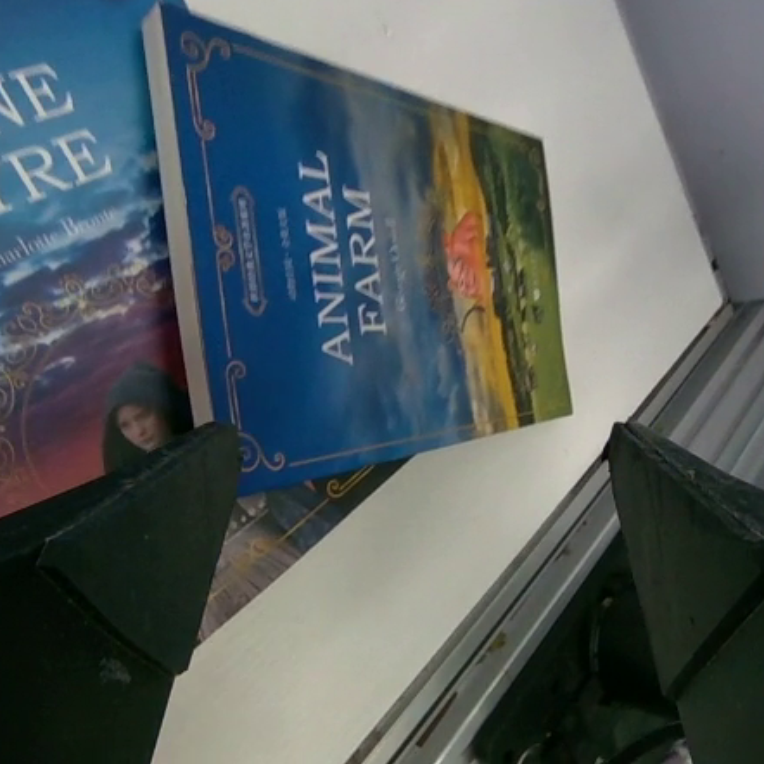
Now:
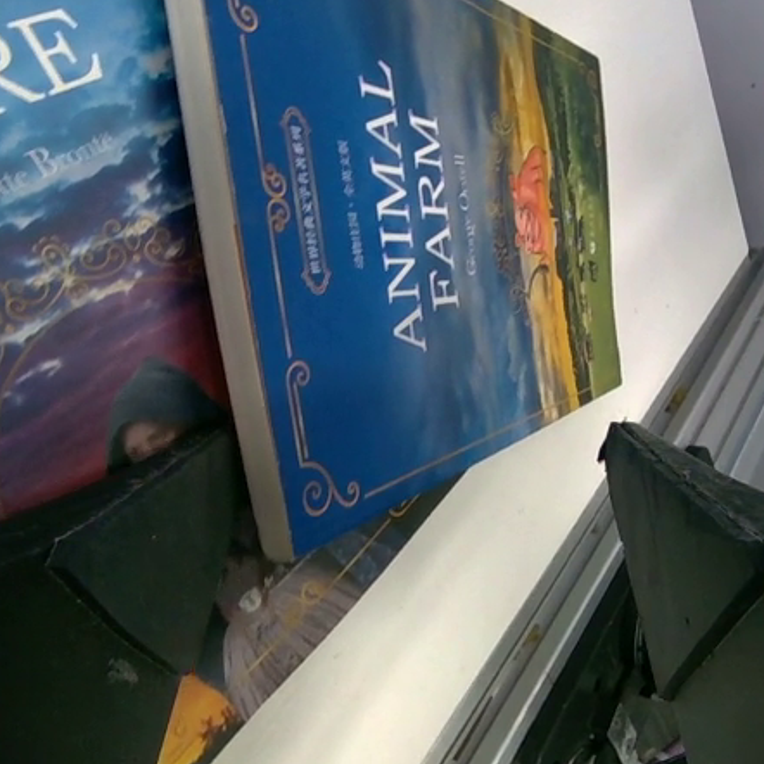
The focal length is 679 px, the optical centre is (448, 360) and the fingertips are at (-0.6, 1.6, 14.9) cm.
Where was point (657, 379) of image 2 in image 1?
[618, 413]
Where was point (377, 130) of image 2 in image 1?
[313, 201]
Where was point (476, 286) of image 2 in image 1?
[405, 318]
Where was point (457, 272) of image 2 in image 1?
[385, 307]
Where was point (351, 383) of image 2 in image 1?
[281, 381]
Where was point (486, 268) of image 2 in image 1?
[416, 306]
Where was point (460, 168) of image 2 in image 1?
[391, 229]
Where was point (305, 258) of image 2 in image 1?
[245, 290]
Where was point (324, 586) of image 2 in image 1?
[269, 544]
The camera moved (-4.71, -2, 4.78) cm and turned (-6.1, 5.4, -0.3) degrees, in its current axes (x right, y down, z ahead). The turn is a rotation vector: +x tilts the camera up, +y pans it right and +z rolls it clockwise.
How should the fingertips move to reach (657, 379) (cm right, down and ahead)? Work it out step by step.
In image 1: (618, 413)
Lens distortion: small
Without the rotation = (618, 413) rotated by (6.1, -5.4, 0.3) degrees = (551, 341)
Shift in x = 551 - 657 = -106 px
Pixels from centre = 551 - 448 = 103 px
Depth = (focal length * move right - pixels from centre * move ahead) / shift = (679 * (-4.71) - 103 * 4.78) / (-106) = (-3198.09 - 492.34) / (-106) = -3690.43 / (-106) = 34.8 cm
Right of the camera = (x - centre x) * depth / focal length = (657 - 448) * 34.8 / 679 = 10.7 cm
Down from the camera = (y - centre y) * depth / focal length = (379 - 360) * 34.8 / 679 = 1.0 cm
Offset = (right, down, depth) - fingertips = (10.7, 1.0, 34.8) - (-0.6, 1.6, 14.9) = (11.3, -0.6, 19.9) cm
If I closed now, would that point be between the fingertips? no
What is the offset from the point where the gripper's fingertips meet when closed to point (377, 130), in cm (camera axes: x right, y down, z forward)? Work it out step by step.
In image 1: (313, 201)
Lens distortion: small
Without the rotation = (313, 201) rotated by (6.1, -5.4, 0.3) degrees = (241, 117)
Shift in x = 241 - 377 = -136 px
Pixels from centre = 241 - 448 = -207 px
Depth = (focal length * move right - pixels from centre * move ahead) / shift = (679 * (-4.71) - (-207) * 4.78) / (-136) = (-3198.09 - (-989.46)) / (-136) = -2208.63 / (-136) = 16.2 cm
Right of the camera = (x - centre x) * depth / focal length = (377 - 448) * 16.2 / 679 = -1.7 cm
Down from the camera = (y - centre y) * depth / focal length = (130 - 360) * 16.2 / 679 = -5.5 cm
Offset = (right, down, depth) - fingertips = (-1.7, -5.5, 16.2) - (-0.6, 1.6, 14.9) = (-1.1, -7.1, 1.3) cm
If I closed now, would that point be between the fingertips? no
